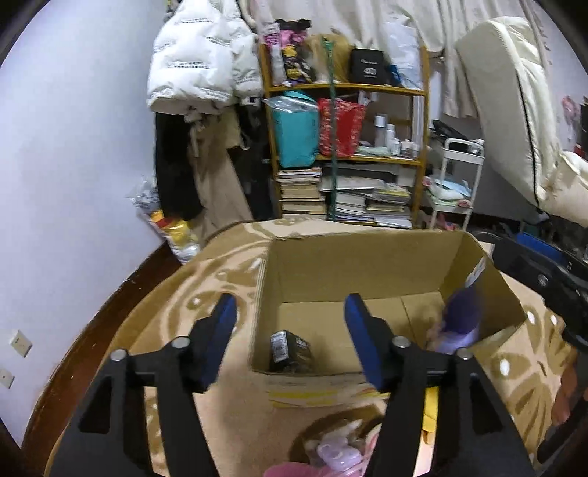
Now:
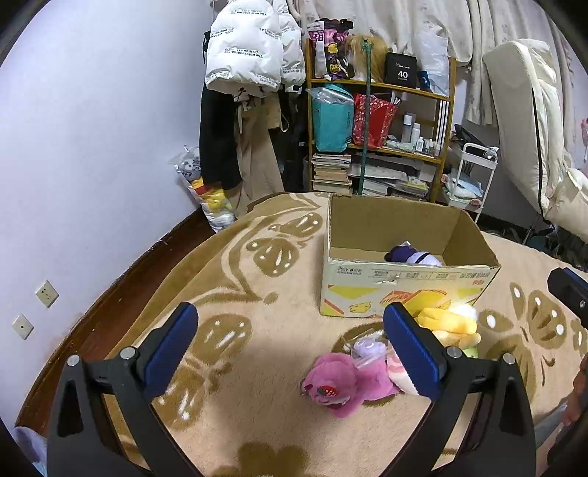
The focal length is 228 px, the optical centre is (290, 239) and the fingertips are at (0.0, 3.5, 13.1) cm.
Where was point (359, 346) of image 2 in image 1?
[323, 456]
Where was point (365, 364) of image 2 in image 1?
out of view
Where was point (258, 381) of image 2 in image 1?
out of view
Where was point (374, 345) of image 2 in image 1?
[343, 455]
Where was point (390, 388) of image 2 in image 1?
out of view
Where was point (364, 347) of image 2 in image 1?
[330, 458]
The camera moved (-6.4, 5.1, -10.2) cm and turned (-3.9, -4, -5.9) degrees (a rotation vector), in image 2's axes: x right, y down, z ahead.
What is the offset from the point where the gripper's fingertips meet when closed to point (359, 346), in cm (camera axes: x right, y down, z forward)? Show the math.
Match in image 1: (323, 456)
Lens distortion: too large to triangulate
Depth ~ 23.9 cm
Right of the camera ~ 8.1 cm
Down from the camera ~ 12.7 cm
Offset = (right, down, depth) - fingertips = (8.1, 12.7, 23.9) - (0.0, 3.5, 13.1) = (8.1, 9.2, 10.8) cm
Would the fingertips close on that exact spot? no
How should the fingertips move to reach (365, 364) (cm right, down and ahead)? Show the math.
Match in image 1: out of view, so can't triangulate
Depth ~ 20.6 cm
Right of the camera ~ 8.0 cm
Down from the camera ~ 13.3 cm
Offset = (right, down, depth) - fingertips = (8.0, 13.3, 20.6) - (0.0, 3.5, 13.1) = (8.0, 9.8, 7.5) cm
Would the fingertips close on that exact spot? no
